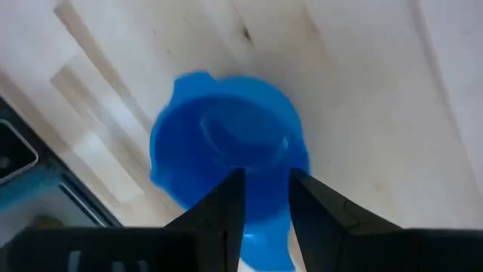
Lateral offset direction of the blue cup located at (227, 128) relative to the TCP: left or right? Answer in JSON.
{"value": "left"}
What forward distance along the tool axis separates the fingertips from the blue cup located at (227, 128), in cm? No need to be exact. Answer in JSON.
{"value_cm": 4}
